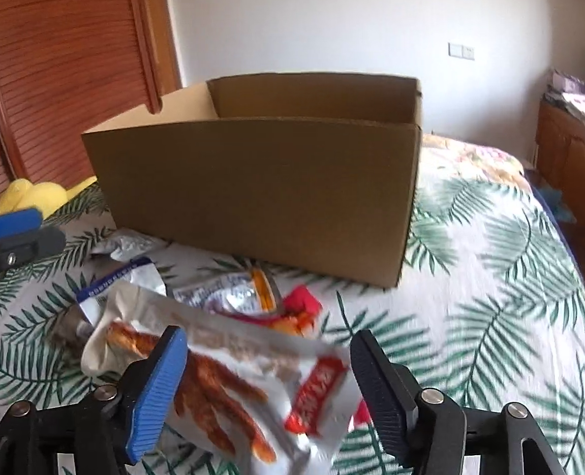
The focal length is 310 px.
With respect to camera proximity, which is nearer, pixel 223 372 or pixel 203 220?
pixel 223 372

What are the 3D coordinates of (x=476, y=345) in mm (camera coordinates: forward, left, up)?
(176, -126, -70)

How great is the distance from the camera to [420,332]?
7.55 inches

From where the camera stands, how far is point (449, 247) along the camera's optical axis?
26.0cm

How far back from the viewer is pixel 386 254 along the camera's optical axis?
20.7 centimetres

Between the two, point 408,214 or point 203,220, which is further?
point 203,220

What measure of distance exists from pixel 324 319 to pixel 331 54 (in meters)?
1.97

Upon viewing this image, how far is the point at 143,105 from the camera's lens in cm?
32.2

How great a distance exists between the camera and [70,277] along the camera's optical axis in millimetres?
258

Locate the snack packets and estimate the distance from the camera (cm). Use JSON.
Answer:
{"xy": [246, 386], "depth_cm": 12.6}

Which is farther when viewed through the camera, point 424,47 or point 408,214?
point 424,47

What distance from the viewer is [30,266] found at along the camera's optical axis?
0.909ft

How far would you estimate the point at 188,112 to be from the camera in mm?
391

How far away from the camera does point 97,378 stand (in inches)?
6.65

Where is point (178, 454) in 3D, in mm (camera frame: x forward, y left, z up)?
(132, 60, -118)

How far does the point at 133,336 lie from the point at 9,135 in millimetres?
887

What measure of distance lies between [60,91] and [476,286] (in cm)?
113.4

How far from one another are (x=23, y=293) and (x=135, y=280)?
178 millimetres
